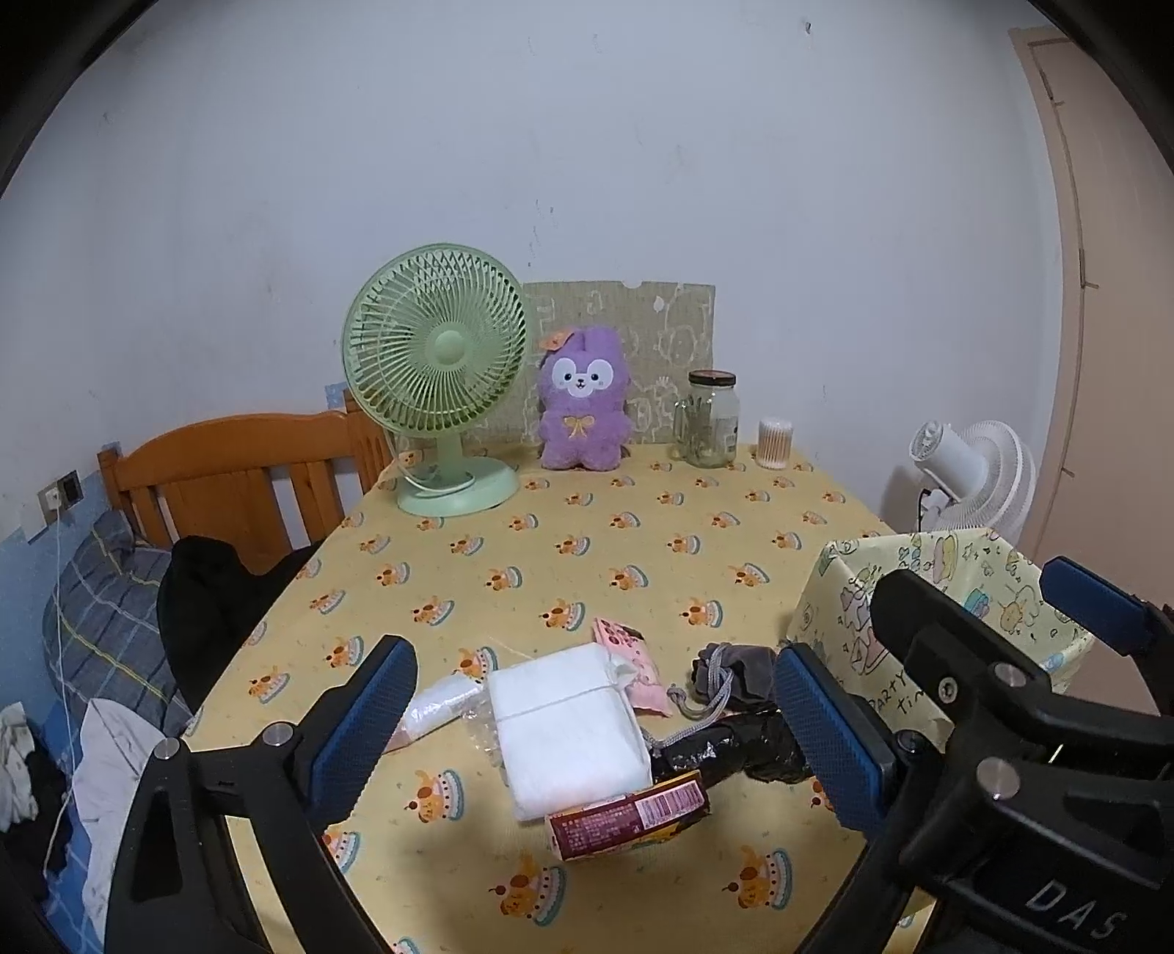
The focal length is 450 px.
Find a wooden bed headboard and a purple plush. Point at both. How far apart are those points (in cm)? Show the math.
Wooden bed headboard: pixel (210, 468), depth ~ 70.0 cm
Purple plush: pixel (585, 425), depth ~ 64.2 cm
Difference across the image ~ 79.9 cm
Depth difference = 70.0 - 64.2 = 5.8 cm
Total distance = sqrt(difference across the image**2 + depth difference**2) = sqrt(79.9**2 + 5.8**2) = 80.1 cm
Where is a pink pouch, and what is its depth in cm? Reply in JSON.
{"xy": [646, 693], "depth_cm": 27.7}
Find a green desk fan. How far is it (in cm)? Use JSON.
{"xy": [434, 336], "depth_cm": 41.2}
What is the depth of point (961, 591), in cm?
29.6
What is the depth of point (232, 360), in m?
0.641
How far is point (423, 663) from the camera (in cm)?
32.0
